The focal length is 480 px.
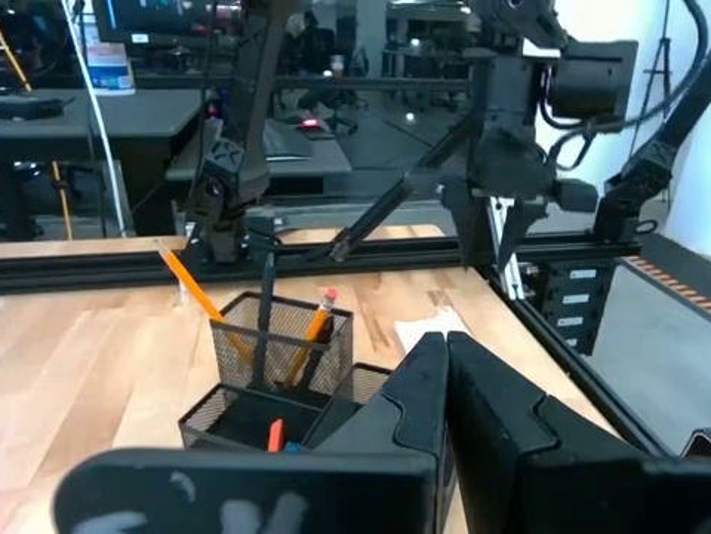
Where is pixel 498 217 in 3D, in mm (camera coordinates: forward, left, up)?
(658, -200, 69)

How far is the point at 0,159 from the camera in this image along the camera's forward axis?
2.895 feet

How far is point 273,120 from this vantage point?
1410 mm

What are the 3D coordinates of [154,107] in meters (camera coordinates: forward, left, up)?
(1.134, 0.459, 0.367)

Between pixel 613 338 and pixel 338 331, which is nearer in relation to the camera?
pixel 338 331

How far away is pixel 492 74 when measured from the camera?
1.420 ft

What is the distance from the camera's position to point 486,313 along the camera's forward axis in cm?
59.5

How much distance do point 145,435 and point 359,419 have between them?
1.325 ft

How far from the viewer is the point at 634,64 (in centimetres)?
39.5

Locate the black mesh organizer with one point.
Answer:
(280, 373)

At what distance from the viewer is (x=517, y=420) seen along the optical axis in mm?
64

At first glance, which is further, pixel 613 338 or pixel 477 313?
pixel 613 338

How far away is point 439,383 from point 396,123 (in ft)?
12.093

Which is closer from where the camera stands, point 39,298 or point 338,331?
point 338,331

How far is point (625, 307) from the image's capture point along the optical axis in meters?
2.249

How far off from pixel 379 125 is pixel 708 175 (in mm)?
2168

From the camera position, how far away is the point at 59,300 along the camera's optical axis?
61.6 cm

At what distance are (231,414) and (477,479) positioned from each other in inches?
14.55
